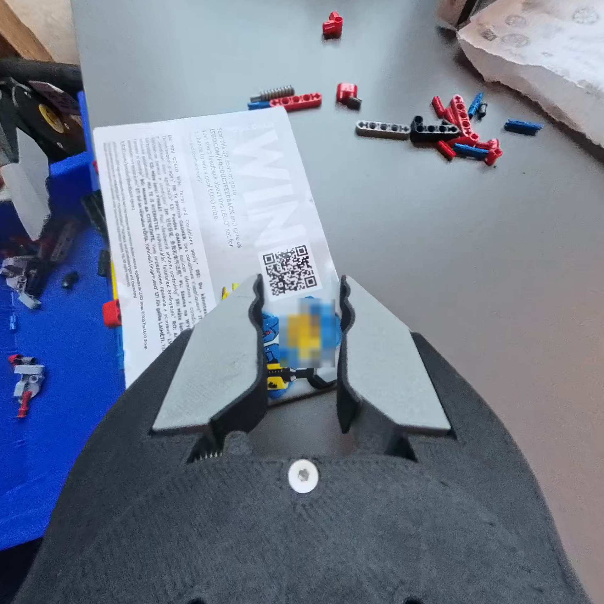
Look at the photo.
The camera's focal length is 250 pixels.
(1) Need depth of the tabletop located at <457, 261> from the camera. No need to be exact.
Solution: 0.16 meters.
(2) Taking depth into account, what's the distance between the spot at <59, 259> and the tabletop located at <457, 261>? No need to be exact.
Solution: 0.38 meters.
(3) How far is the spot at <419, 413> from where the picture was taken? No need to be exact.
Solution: 0.07 meters.
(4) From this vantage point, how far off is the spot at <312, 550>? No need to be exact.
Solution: 0.04 meters.
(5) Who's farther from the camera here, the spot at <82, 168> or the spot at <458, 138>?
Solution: The spot at <82, 168>.
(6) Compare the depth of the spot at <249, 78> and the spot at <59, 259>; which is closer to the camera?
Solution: The spot at <249, 78>.
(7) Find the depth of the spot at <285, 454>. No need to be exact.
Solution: 0.13 meters.
